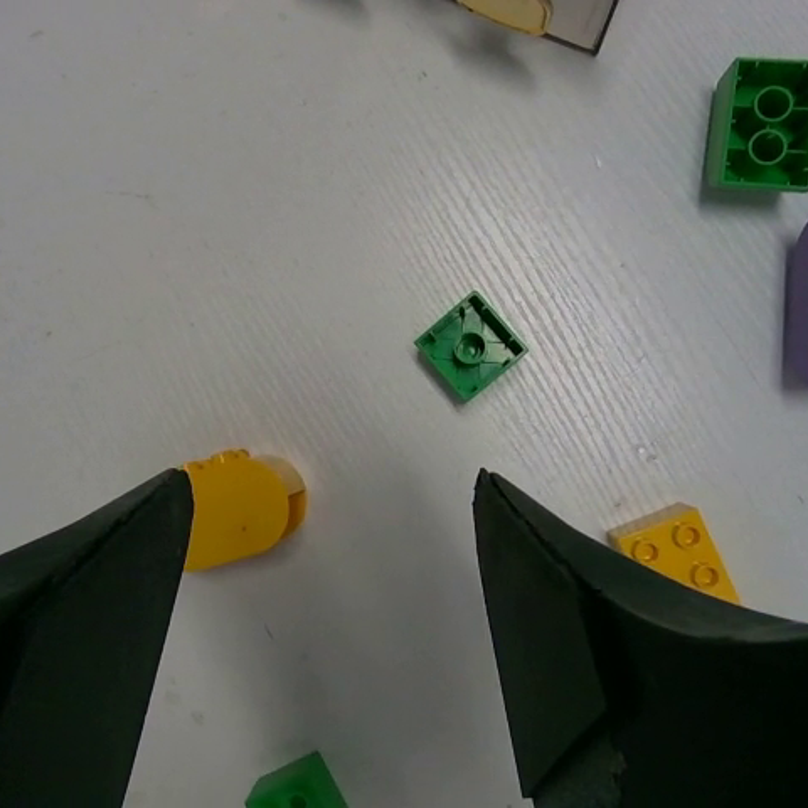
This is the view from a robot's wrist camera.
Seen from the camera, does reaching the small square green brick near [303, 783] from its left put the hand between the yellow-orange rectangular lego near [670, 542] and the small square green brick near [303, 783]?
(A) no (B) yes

(A)

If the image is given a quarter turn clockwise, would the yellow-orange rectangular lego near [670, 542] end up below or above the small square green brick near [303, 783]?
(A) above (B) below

(B)

